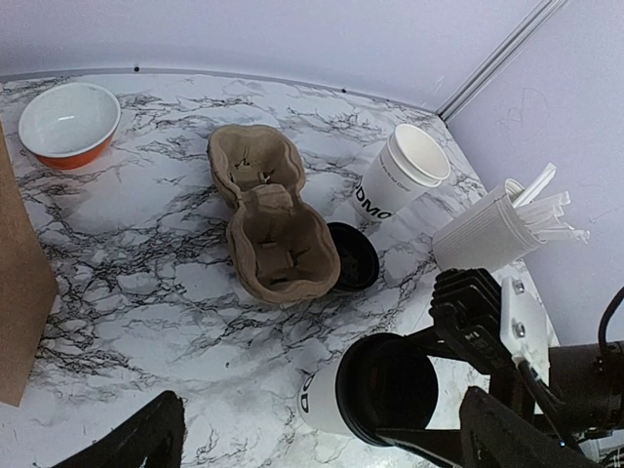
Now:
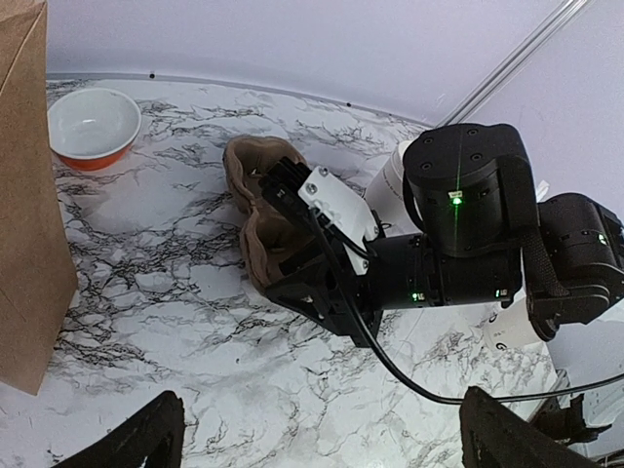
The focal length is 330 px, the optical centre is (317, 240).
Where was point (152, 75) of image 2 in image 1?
[136, 68]
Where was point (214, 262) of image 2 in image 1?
[200, 260]
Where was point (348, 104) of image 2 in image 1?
[343, 90]
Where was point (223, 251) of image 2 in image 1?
[210, 247]
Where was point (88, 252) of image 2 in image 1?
[68, 254]
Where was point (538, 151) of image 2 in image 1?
[542, 134]
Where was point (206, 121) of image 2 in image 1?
[192, 112]
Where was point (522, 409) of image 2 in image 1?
hidden
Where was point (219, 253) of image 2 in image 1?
[206, 249]
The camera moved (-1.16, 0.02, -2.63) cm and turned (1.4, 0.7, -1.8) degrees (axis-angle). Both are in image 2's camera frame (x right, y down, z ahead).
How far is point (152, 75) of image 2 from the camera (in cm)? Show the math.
Same point in image 1: (136, 68)
Lens distortion: too large to triangulate
Depth by eye ~ 46.0 cm
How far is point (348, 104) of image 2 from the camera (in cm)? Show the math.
Same point in image 1: (343, 90)
Lens distortion: too large to triangulate
Depth by eye ~ 68.5 cm
